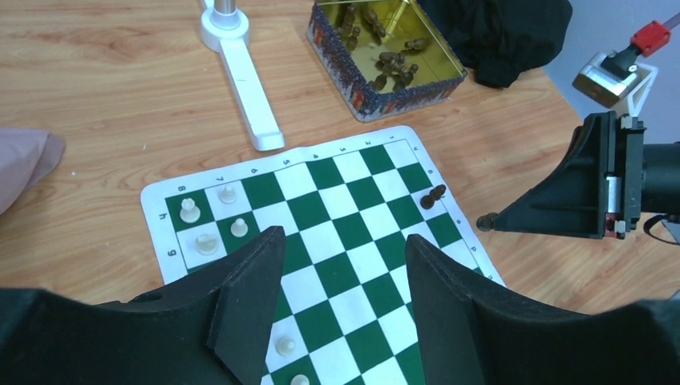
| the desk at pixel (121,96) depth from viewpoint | 36.5 centimetres |
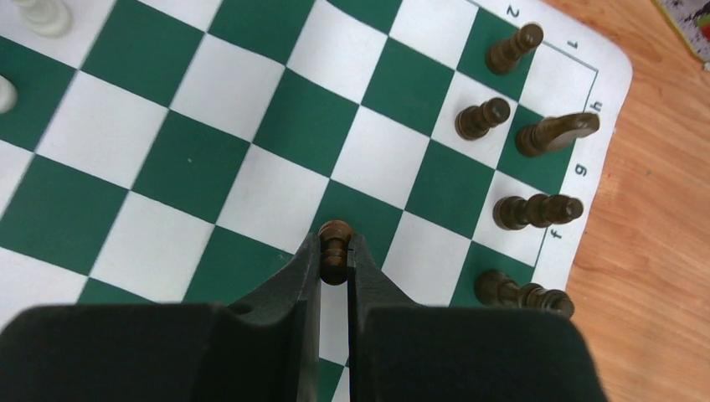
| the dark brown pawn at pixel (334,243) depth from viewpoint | 13.2 centimetres |
